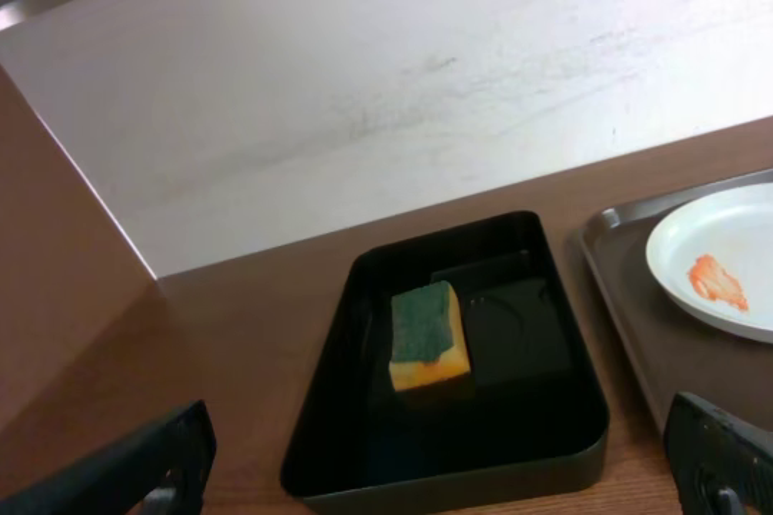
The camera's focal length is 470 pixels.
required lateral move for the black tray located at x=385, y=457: left
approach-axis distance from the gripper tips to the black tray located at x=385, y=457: 14.6 centimeters
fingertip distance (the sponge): 24.1 centimeters
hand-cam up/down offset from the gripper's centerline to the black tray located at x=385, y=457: down: 17.9 centimeters
